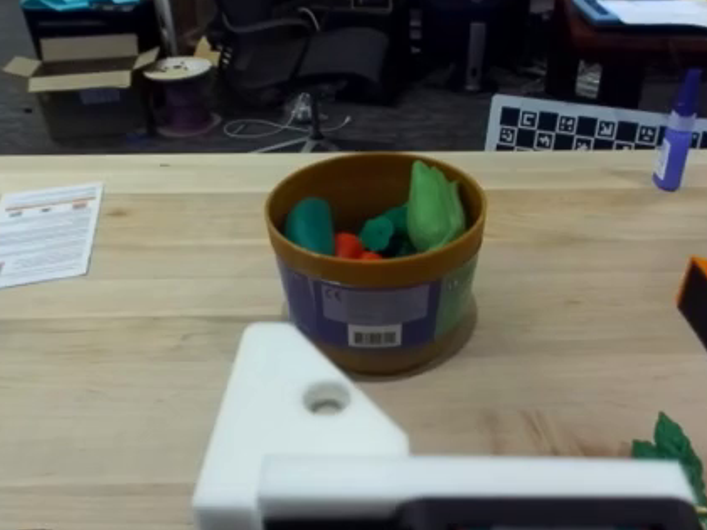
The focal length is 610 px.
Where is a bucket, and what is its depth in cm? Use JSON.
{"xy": [384, 312], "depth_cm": 37.2}
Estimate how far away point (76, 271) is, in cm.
51.2
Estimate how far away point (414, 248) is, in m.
0.412
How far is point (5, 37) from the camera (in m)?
4.404
